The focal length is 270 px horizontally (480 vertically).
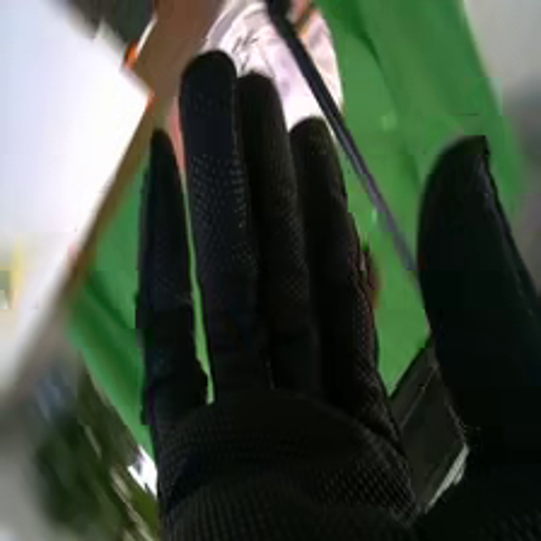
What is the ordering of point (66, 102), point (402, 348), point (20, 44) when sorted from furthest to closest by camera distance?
point (402, 348), point (66, 102), point (20, 44)

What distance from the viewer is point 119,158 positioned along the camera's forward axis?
1.181 ft

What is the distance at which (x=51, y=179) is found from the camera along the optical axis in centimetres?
26.9

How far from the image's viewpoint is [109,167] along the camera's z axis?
0.350 m

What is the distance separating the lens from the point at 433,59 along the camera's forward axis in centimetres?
93.5

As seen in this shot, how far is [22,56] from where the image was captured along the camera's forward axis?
183 millimetres

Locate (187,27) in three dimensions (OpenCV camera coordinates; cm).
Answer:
(-10.8, -17.0, 34.1)

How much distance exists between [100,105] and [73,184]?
71mm

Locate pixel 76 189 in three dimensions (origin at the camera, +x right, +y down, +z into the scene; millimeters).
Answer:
(-227, -51, 312)

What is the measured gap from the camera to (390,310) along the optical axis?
49.03 inches

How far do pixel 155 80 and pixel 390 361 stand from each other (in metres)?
1.237

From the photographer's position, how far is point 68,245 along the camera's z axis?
1.191 feet

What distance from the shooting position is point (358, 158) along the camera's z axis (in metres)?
0.428

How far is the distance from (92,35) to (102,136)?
0.314ft

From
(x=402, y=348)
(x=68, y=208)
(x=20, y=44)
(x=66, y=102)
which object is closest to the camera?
(x=20, y=44)

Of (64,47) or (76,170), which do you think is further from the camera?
(76,170)

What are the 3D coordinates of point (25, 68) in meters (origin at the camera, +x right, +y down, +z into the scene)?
(-0.172, -0.078, 0.188)

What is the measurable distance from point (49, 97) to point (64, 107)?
17 millimetres

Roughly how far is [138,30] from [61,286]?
27.2 cm

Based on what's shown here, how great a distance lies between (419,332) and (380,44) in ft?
2.537

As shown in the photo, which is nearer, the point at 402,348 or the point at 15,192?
the point at 15,192

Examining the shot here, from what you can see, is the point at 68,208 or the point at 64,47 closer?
the point at 64,47

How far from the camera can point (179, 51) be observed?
35.8cm
